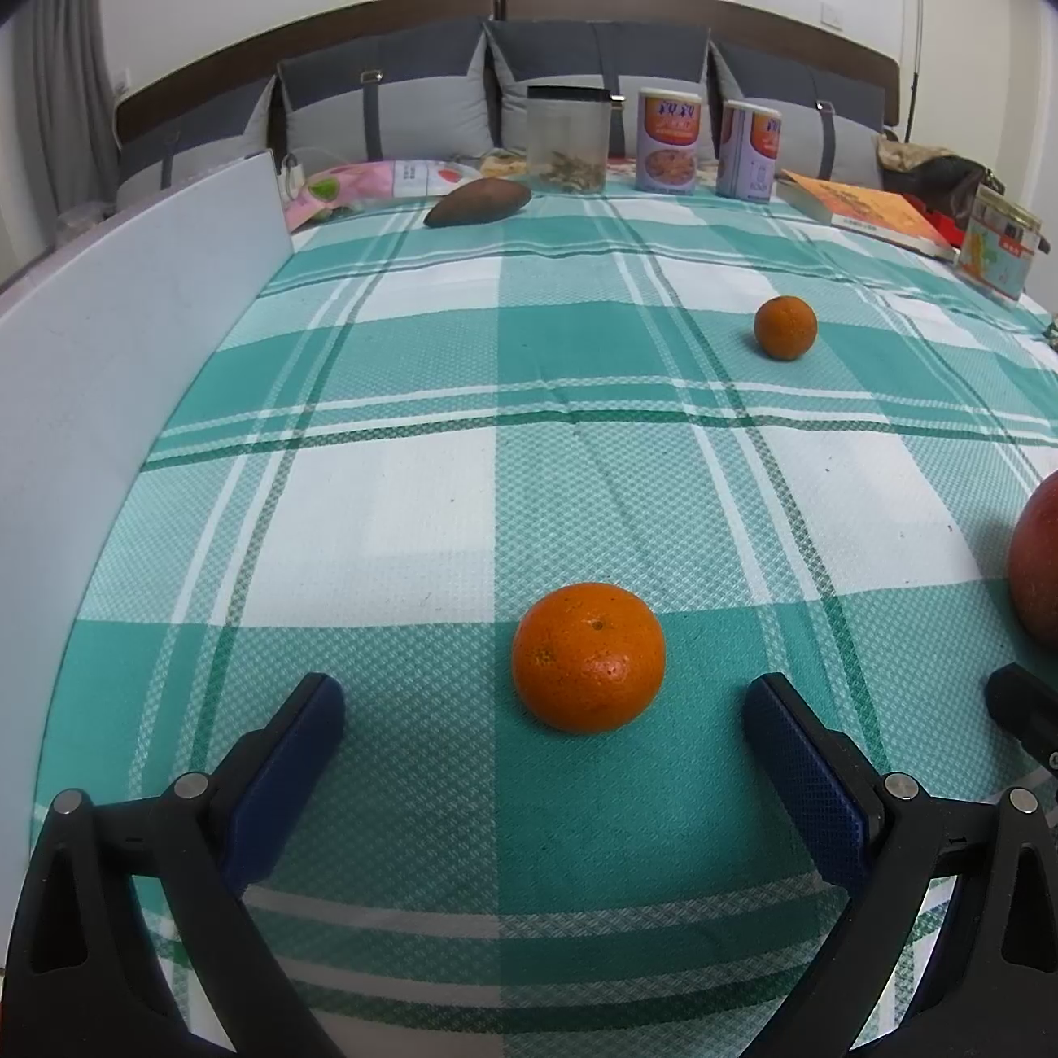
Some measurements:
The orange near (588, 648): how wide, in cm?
About 3.1 cm.
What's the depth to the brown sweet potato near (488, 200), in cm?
About 32.7 cm.
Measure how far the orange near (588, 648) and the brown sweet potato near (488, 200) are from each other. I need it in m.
About 0.370 m.
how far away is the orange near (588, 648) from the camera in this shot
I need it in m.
About 0.095 m.
